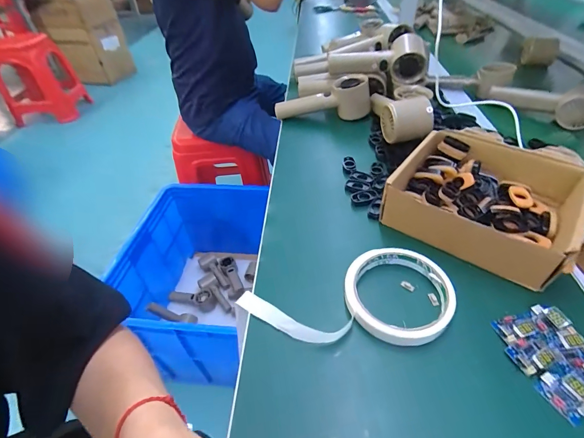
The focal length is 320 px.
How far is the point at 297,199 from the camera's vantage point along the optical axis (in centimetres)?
41.3

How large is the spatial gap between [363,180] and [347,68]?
0.236 meters

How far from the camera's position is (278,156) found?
0.479 m

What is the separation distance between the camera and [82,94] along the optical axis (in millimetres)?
1853

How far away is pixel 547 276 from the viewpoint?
268mm

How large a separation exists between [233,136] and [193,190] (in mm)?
207

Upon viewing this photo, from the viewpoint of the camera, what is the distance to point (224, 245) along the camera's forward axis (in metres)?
1.196

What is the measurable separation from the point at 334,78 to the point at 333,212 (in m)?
0.283

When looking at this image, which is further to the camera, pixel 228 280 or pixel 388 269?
pixel 228 280

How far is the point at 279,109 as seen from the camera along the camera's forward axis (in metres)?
0.553

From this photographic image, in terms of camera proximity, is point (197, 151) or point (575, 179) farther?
point (197, 151)

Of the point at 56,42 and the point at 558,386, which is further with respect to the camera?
the point at 56,42

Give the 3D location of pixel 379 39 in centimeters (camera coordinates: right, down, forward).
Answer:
(15.4, -31.8, 55.6)

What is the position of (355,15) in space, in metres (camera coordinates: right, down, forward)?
(0.215, -0.691, 1.071)

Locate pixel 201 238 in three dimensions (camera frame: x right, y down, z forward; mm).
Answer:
(-327, 71, 1181)

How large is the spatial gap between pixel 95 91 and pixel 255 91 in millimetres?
1453

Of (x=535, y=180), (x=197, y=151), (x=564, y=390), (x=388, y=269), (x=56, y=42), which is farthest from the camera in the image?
(x=56, y=42)

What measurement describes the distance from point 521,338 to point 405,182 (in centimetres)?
17.9

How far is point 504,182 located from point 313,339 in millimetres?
289

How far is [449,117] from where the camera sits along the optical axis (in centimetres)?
49.3

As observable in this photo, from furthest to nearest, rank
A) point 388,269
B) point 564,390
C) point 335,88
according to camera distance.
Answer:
point 335,88 > point 388,269 > point 564,390

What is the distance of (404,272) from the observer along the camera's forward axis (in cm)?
30.8

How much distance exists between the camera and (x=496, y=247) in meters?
0.282
